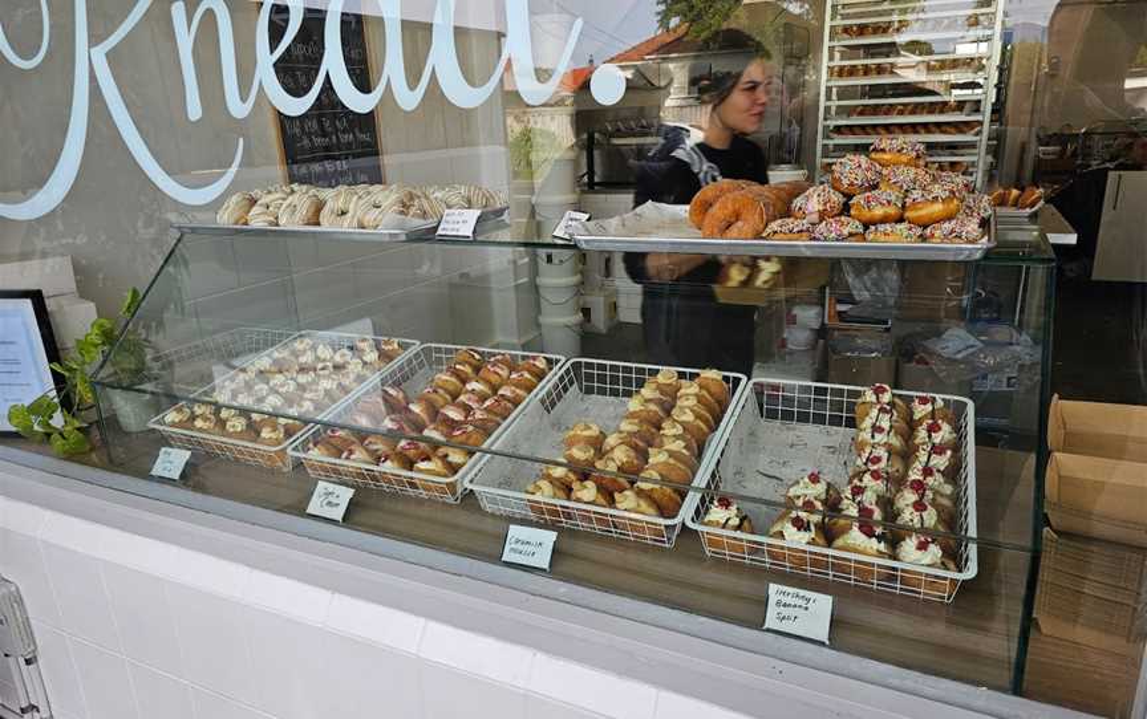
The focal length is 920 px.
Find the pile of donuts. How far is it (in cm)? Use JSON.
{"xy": [351, 204], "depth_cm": 180.9}
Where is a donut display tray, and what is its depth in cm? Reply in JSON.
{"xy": [825, 449], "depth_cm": 151.6}
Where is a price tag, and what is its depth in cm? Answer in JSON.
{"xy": [799, 612], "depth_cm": 118.4}
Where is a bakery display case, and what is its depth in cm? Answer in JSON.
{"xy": [627, 425], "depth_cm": 157.7}
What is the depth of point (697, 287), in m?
1.734
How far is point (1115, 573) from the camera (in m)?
1.072
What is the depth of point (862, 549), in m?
1.187
